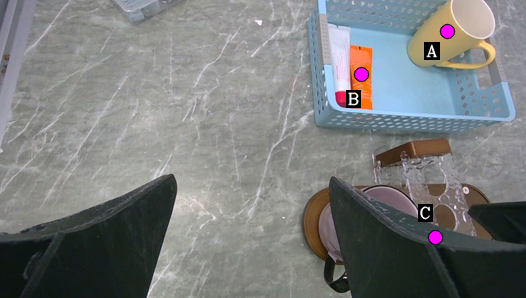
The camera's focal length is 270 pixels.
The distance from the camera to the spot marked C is 0.068 meters.
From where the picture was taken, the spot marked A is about 0.405 meters away.
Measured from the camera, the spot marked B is 0.427 meters away.
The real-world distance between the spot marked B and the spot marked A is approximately 0.140 meters.
